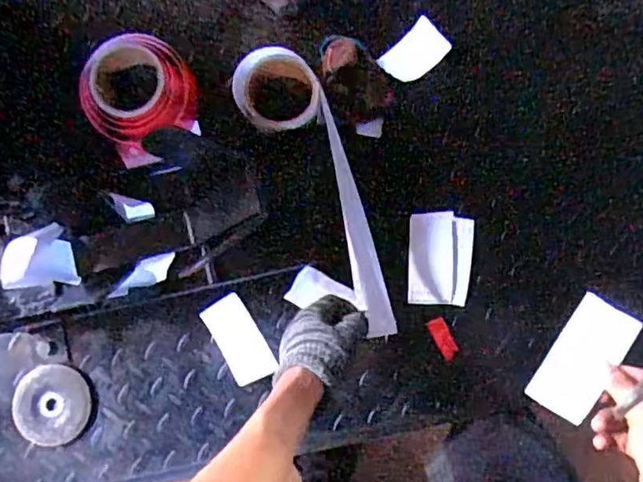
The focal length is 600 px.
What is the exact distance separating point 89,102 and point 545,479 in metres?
0.684

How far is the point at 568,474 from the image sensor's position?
0.650 m

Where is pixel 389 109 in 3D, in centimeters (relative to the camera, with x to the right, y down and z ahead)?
(8.6, -16.7, 75.1)

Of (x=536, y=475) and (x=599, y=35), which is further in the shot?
(x=599, y=35)

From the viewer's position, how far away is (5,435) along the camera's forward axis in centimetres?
74.2

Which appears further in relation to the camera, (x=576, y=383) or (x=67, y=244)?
(x=67, y=244)

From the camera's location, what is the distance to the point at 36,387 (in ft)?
2.432

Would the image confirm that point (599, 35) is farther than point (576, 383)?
Yes

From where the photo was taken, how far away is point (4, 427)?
29.21 inches

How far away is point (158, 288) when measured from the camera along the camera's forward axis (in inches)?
28.90

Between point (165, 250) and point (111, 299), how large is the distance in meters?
0.090

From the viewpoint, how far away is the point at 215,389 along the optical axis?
72.5cm

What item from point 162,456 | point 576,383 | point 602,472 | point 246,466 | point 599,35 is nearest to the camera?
point 246,466

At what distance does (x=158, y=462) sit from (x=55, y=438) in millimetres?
131

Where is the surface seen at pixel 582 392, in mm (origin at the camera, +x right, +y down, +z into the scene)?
(231, 134, 519)

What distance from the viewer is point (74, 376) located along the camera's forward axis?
0.746 metres

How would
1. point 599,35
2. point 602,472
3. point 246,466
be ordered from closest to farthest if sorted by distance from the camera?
point 246,466 < point 602,472 < point 599,35

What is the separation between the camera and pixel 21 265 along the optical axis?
2.354ft

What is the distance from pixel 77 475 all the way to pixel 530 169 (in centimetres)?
72.4

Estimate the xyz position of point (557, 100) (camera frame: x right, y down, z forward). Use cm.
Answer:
(32.9, -19.6, 81.7)

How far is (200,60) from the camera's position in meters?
0.759

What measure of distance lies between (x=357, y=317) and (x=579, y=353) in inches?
8.33

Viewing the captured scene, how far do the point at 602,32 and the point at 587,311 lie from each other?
18.35 inches
